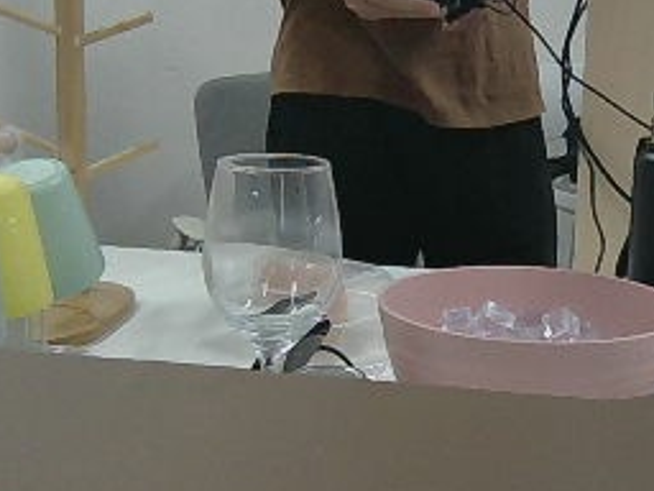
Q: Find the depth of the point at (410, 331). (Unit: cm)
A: 70.2
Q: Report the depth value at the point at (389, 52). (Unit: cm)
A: 150.6
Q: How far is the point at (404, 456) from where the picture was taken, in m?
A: 0.481
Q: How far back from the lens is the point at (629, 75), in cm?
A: 109.0
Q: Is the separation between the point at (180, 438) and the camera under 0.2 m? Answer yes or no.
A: no
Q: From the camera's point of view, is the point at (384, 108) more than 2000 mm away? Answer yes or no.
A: no
